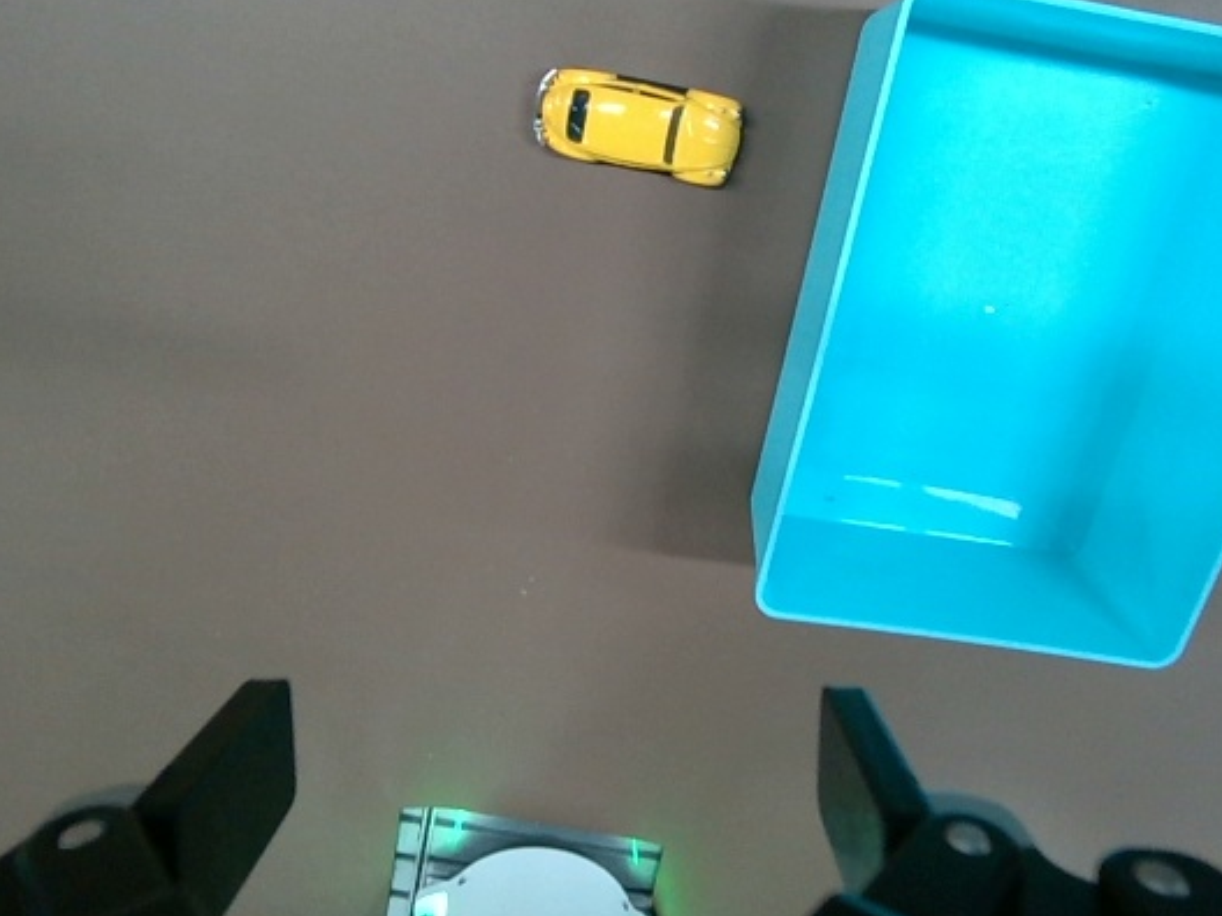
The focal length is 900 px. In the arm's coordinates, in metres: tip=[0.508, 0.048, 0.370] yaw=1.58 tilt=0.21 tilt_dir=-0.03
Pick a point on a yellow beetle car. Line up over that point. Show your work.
Yellow beetle car: pixel (597, 114)
Going straight down, the gripper lands at: (604, 273)
Offset right in the image ≈ -0.002 m
Offset up in the image ≈ 0.090 m
Image right, in the arm's axes = (cos(yaw), sin(yaw)) = (cos(1.58), sin(1.58)) = (-0.009, 1.000)
Image up, in the arm's axes = (-sin(yaw), cos(yaw)) = (-1.000, -0.009)
Move = offset right × image right + offset up × image up = -0.002 × (-0.009, 1.000) + 0.090 × (-1.000, -0.009) = (-0.090, -0.003) m
New position = tip + move = (0.508, 0.048) + (-0.090, -0.003) = (0.418, 0.045) m
Length of the move = √((-0.090)² + (-0.003)²) = 0.090 m
Already lined up (within 0.02 m)? 0.090 ≥ 0.02, so no
